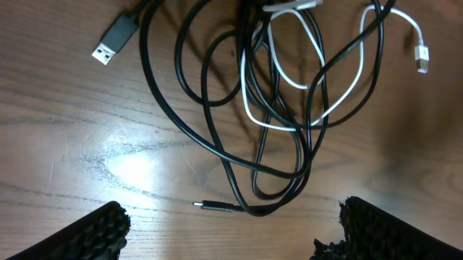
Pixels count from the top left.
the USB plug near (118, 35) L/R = left
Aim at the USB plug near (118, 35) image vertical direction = up
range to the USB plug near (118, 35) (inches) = 7
